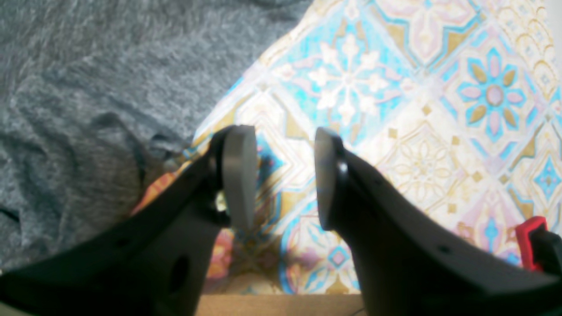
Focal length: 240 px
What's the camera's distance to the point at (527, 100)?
20.4 centimetres
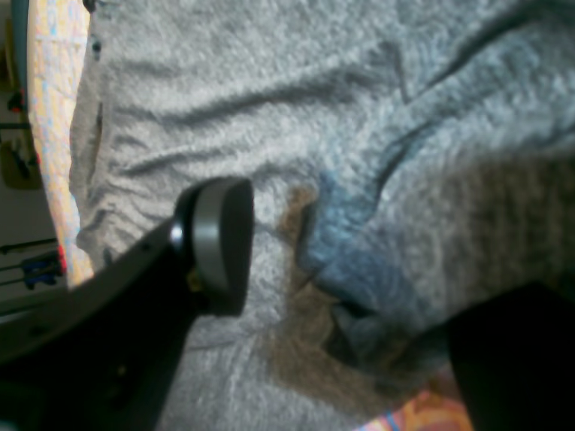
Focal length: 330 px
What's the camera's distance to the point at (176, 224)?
8.5 centimetres
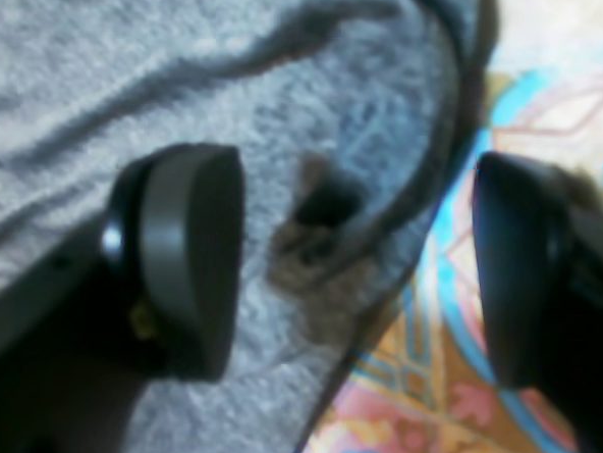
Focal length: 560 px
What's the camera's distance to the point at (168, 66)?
16.9 centimetres
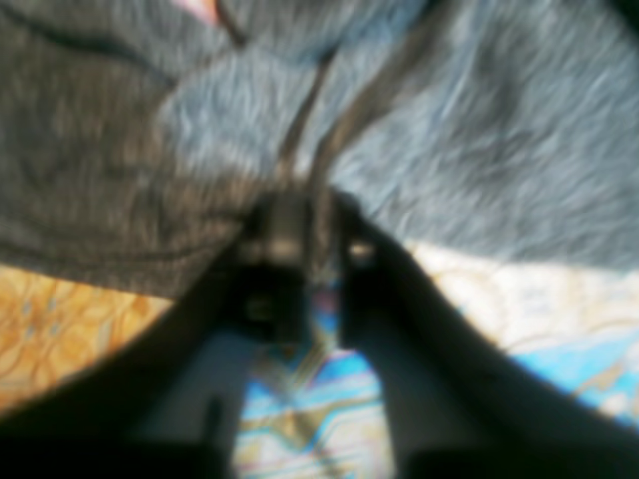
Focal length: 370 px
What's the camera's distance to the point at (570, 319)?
12.6 centimetres
